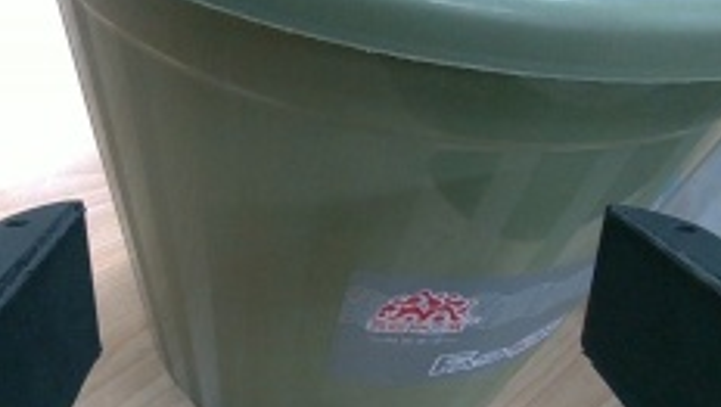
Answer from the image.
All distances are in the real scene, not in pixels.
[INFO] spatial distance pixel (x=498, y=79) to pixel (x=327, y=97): 3 centimetres
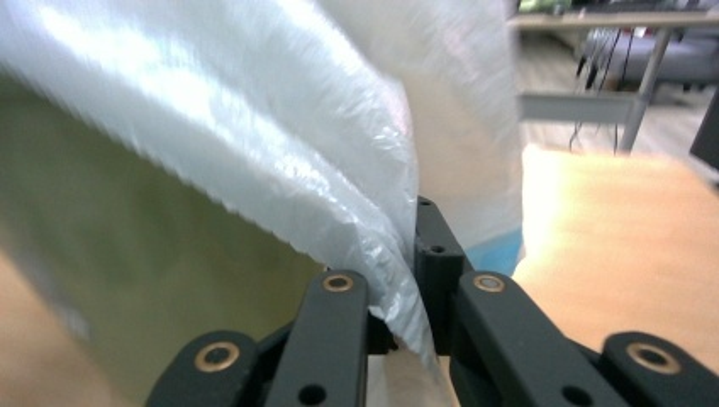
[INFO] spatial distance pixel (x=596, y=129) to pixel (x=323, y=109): 277 centimetres
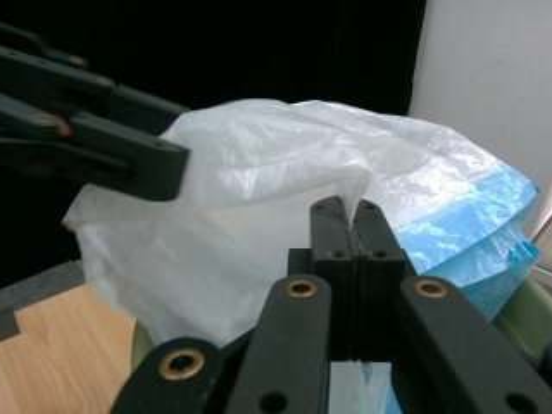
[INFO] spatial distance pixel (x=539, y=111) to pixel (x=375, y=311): 180 centimetres
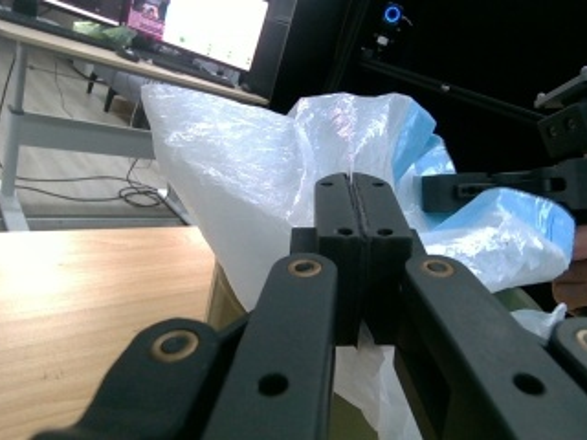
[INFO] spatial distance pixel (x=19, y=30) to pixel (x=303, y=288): 162 centimetres
